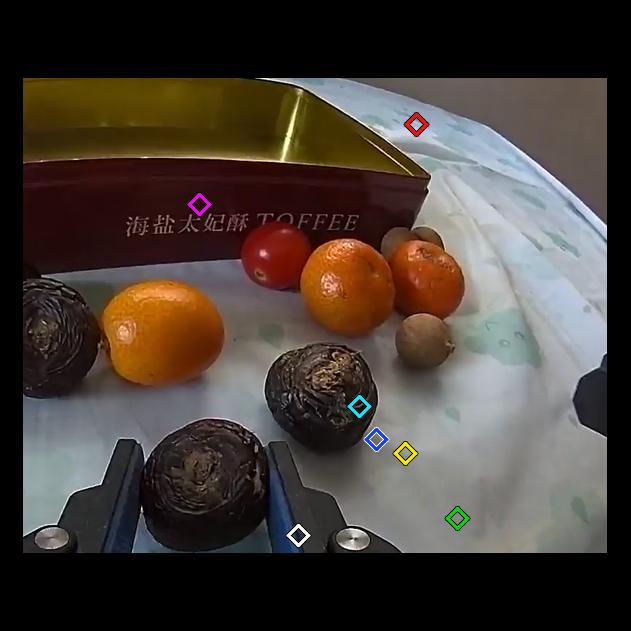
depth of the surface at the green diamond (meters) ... 0.146
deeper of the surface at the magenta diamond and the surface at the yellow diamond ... surface at the magenta diamond
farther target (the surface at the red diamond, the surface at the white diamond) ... surface at the red diamond
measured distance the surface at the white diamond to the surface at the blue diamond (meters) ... 0.082
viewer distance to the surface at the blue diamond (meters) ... 0.160
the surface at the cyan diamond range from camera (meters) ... 0.143
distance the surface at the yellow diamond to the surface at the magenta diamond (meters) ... 0.130
